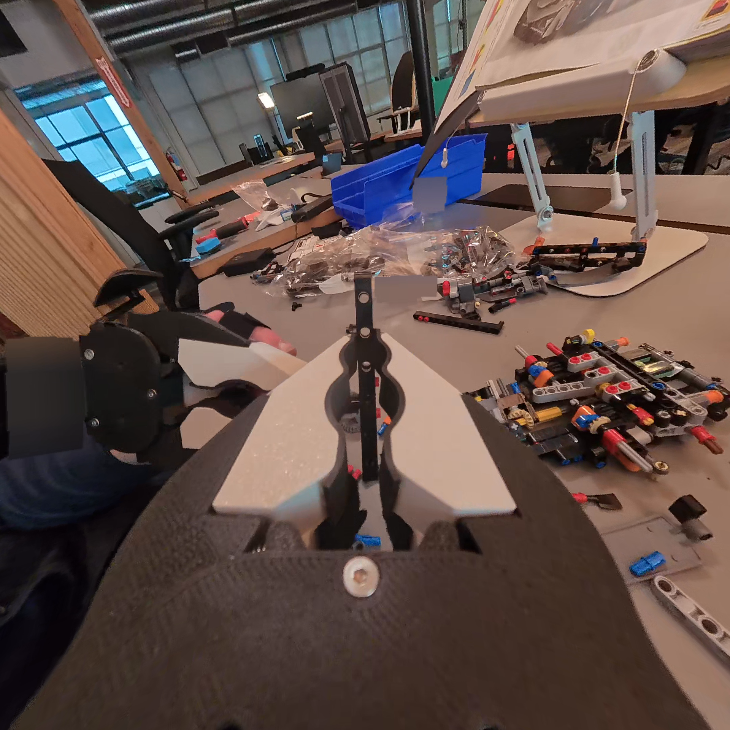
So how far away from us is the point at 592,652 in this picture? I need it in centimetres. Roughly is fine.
4 cm.
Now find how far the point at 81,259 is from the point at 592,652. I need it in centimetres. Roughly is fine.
80 cm.
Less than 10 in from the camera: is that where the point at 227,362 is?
Yes.
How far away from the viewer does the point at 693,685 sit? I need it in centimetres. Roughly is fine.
12 cm.
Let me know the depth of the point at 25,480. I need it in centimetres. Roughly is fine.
28 cm.
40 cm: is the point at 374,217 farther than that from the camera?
Yes.
